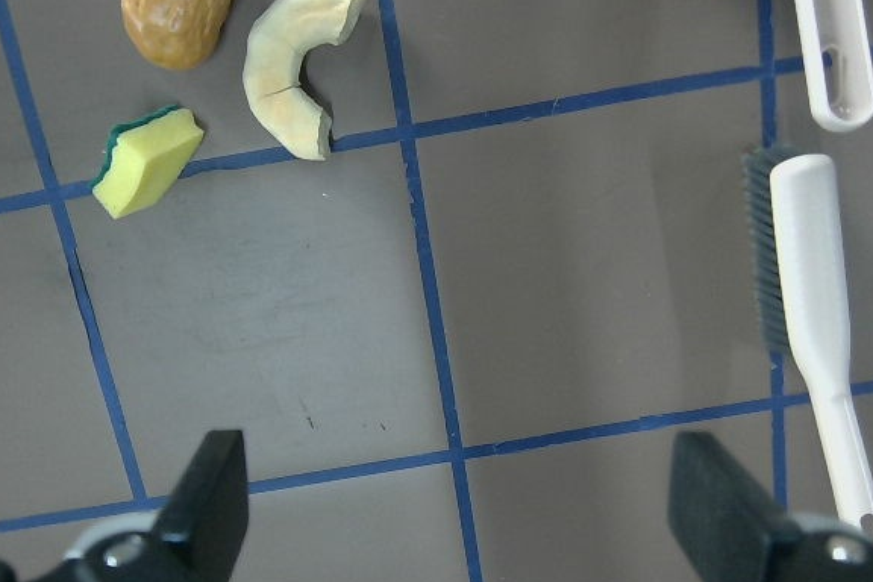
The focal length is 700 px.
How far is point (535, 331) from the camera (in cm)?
48.7
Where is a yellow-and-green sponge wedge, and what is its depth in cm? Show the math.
Position in the image: (147, 162)
Opposite edges: (105, 207), (180, 106)
Span in the image = sqrt((180 - 105)^2 + (207 - 106)^2) = 126 px
True span ≈ 7.9 cm
Distance = focal length * true span / span in the image = 700 * 7.9 / 126 = 43.9 cm
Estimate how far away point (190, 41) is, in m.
0.41
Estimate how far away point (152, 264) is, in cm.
47.6
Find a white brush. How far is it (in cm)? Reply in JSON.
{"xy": [814, 287], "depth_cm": 42.8}
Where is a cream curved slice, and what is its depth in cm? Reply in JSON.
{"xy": [293, 82], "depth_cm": 43.0}
